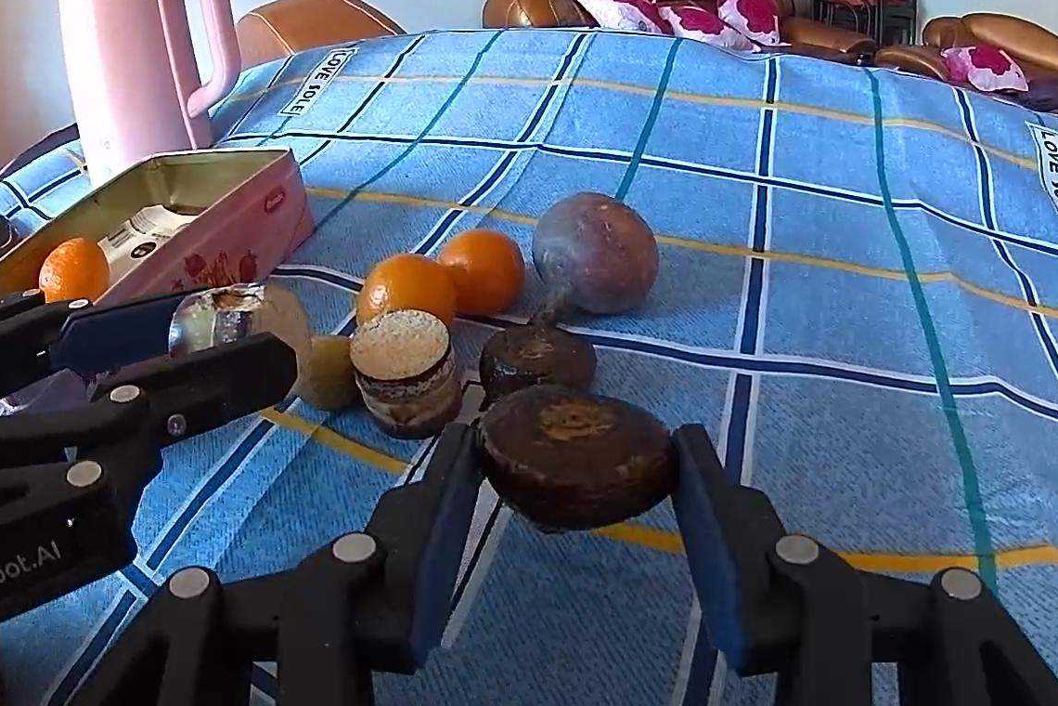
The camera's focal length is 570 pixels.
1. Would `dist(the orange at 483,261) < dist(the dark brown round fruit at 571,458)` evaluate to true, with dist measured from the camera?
no
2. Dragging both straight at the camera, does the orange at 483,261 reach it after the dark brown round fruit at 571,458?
yes
